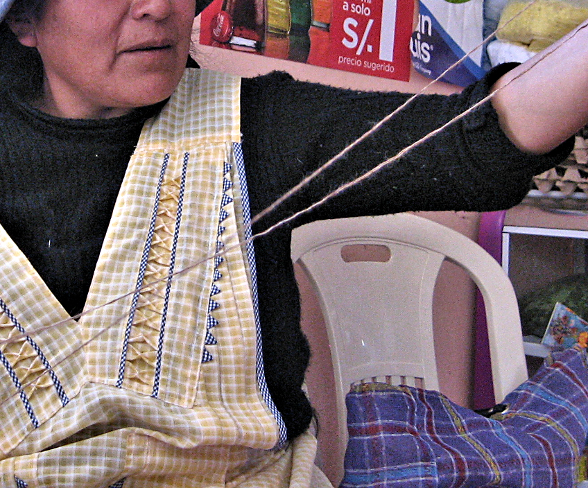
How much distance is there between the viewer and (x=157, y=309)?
2.83 ft

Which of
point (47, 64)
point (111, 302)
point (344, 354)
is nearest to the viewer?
point (111, 302)

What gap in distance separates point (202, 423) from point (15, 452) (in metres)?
0.18

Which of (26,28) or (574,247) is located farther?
(574,247)

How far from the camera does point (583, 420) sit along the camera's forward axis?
1.19 metres

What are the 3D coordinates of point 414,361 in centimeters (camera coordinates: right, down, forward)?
(20, 19, 142)

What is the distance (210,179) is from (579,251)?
1076 millimetres

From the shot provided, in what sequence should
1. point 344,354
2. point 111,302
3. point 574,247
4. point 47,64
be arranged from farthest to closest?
point 574,247 > point 344,354 > point 47,64 > point 111,302

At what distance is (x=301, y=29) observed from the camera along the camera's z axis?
151 cm

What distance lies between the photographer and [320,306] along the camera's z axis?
1450 mm

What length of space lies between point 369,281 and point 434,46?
0.59m

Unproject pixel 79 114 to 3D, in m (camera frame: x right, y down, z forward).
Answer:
(-0.25, -0.15, 1.00)

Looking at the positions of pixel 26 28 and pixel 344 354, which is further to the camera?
pixel 344 354

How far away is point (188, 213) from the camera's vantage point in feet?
2.95

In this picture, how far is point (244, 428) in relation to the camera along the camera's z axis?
0.84 metres

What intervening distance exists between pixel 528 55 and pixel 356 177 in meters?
0.85

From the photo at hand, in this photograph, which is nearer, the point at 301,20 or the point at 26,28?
the point at 26,28

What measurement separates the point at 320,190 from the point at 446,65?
940 mm

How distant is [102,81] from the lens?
3.05 ft

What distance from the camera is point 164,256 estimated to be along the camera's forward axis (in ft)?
2.89

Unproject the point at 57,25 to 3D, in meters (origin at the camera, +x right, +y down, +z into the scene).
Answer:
(-0.26, -0.24, 0.94)

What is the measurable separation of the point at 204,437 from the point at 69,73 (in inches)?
17.0

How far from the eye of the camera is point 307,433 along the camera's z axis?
3.27 feet
